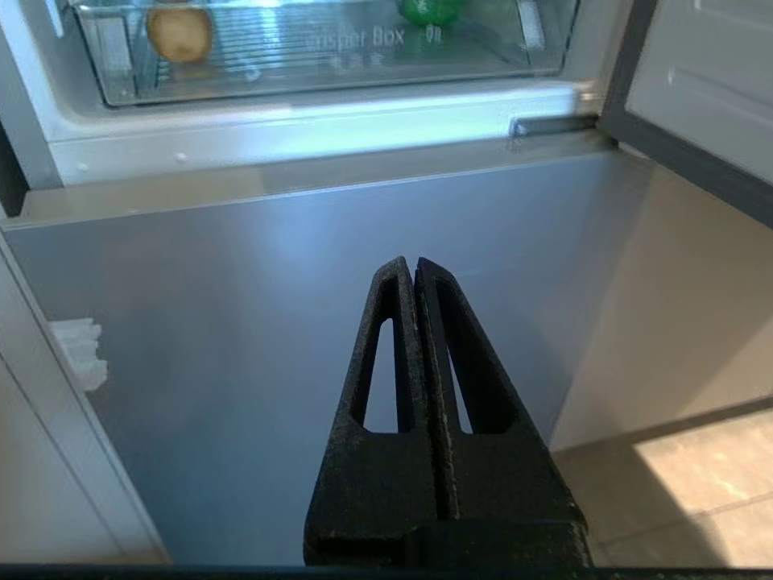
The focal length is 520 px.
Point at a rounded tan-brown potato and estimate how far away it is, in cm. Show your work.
Position in the image: (178, 25)
Edges: (148, 36), (212, 34)
Size in pixels = sqrt((212 - 148)^2 + (36 - 34)^2) = 64 px
True size: about 5.8 cm
Depth = focal length * true size / size in pixels = 520 * 5.8 / 64 = 47.1 cm
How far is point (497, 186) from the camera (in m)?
0.497
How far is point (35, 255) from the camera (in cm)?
42.4
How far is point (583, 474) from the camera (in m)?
1.084
